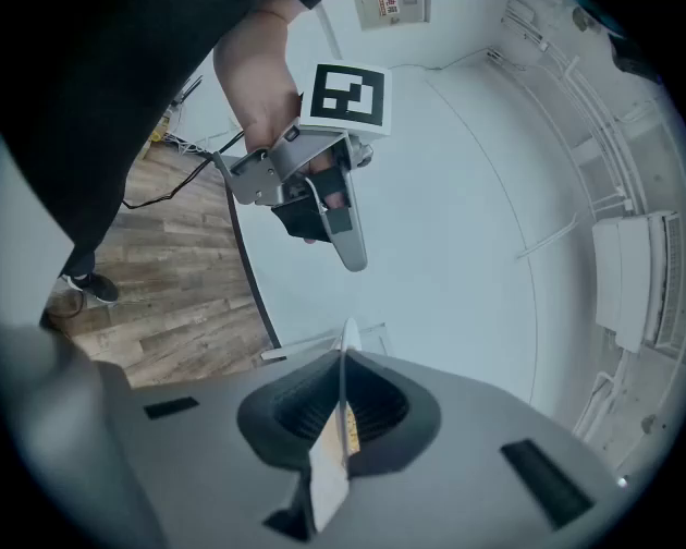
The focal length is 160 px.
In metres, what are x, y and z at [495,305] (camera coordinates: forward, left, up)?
(0.899, -1.074, -0.223)

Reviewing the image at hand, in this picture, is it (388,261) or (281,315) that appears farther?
(281,315)

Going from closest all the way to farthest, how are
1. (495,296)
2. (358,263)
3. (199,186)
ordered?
(358,263)
(495,296)
(199,186)

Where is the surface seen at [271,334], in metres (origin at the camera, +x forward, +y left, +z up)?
(1.303, 0.610, -0.518)

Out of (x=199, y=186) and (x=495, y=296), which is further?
(x=199, y=186)

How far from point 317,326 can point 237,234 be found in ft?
3.469

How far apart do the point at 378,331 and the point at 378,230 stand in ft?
2.118

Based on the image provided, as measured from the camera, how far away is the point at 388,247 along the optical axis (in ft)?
3.463

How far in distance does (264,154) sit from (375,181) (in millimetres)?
1115

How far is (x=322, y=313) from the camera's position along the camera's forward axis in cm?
118.4

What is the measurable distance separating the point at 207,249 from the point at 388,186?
1.379 metres

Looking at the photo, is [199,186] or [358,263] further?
[199,186]

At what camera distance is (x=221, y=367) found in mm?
821

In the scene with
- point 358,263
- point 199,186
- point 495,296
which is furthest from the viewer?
point 199,186

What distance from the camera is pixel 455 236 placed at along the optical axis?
95.3cm

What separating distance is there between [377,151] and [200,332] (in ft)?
5.560

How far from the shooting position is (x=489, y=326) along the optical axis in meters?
0.920

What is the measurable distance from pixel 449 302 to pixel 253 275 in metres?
1.515

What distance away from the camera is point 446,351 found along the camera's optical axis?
1006mm

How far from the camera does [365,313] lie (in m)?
1.116

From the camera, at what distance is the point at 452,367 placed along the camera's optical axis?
100.4cm

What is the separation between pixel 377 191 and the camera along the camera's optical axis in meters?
1.048

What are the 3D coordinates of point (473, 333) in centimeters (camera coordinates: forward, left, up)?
(95.4, -92.2, -42.5)
